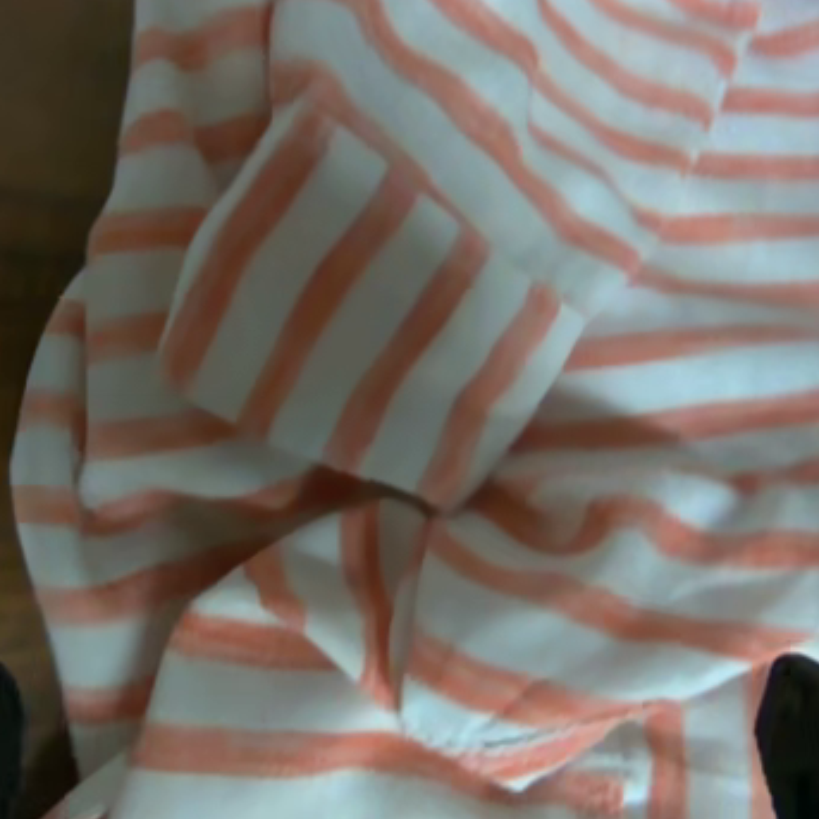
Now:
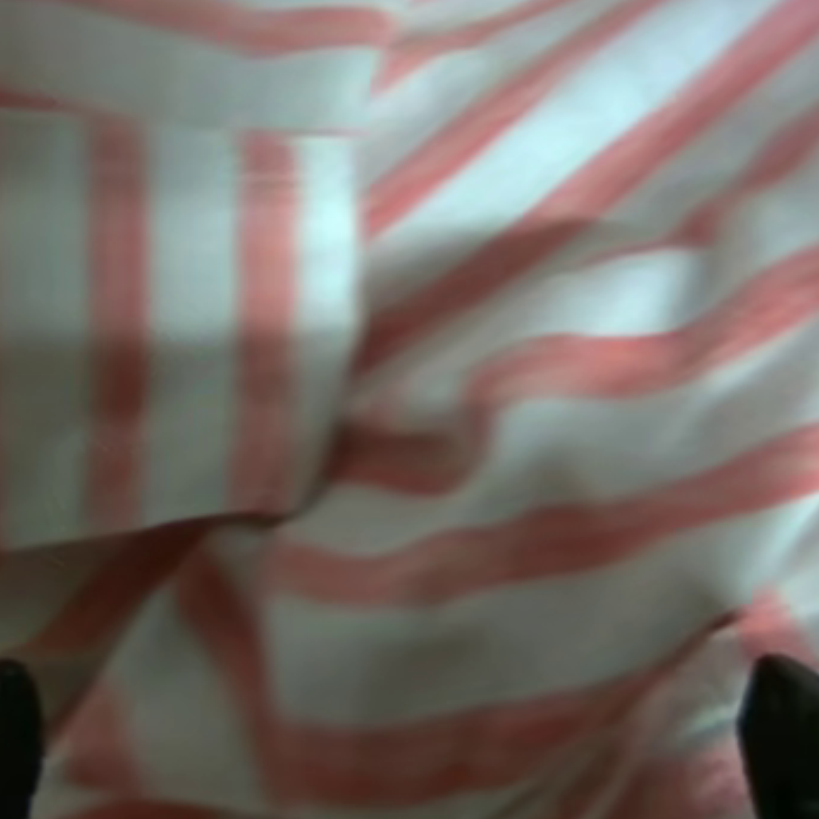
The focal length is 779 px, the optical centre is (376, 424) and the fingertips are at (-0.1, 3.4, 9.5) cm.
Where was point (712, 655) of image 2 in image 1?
[632, 729]
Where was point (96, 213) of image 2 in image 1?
[434, 287]
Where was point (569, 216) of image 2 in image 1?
[672, 430]
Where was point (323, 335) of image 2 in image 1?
[508, 423]
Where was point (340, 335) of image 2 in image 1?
[516, 428]
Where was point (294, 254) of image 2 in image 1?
[522, 368]
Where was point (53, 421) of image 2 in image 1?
[335, 387]
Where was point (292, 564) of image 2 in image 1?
[443, 544]
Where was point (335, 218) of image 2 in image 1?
[555, 359]
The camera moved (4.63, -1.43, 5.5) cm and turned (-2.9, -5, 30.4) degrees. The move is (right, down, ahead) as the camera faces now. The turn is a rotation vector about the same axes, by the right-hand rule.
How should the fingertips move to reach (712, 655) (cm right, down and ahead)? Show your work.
In image 1: (632, 729)
Lens distortion: small
With the camera's turn undone = (632, 729) rotated by (2.9, 5, -30.4) degrees = (817, 505)
Disparity in y = 505 - 655 = -150 px
Pixels from centre = 505 - 424 = 81 px
Depth = (focal length * move down - pixels from centre * move ahead) / disparity = (779 * (-1.43) - 81 * 5.5) / (-150) = (-1113.97 - 445.5) / (-150) = -1559.47 / (-150) = 10.4 cm
Right of the camera = (x - centre x) * depth / focal length = (712 - 376) * 10.4 / 779 = 4.5 cm
Down from the camera = (y - centre y) * depth / focal length = (655 - 424) * 10.4 / 779 = 3.1 cm
From the fingertips = (right, down, depth) - fingertips = (4.5, 3.1, 10.4) - (-0.1, 3.4, 9.5) = (4.6, -0.3, 0.9) cm
Would the fingertips close on that exact spot? maybe
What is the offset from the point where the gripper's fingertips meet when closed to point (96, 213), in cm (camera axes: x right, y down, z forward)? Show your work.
In image 1: (434, 287)
Lens distortion: small
With the camera's turn undone = (434, 287) rotated by (2.9, 5, -30.4) degrees = (411, 218)
Disparity in x = 411 - 96 = 315 px
Pixels from centre = 411 - 376 = 35 px
Depth = (focal length * move right - pixels from centre * move ahead) / disparity = (779 * 4.63 - 35 * 5.5) / 315 = (3606.77 - 192.5) / 315 = 3414.27 / 315 = 10.8 cm
Right of the camera = (x - centre x) * depth / focal length = (96 - 376) * 10.8 / 779 = -3.9 cm
Down from the camera = (y - centre y) * depth / focal length = (213 - 424) * 10.8 / 779 = -2.9 cm
From the fingertips = (right, down, depth) - fingertips = (-3.9, -2.9, 10.8) - (-0.1, 3.4, 9.5) = (-3.8, -6.3, 1.3) cm
Would the fingertips close on that exact spot? no
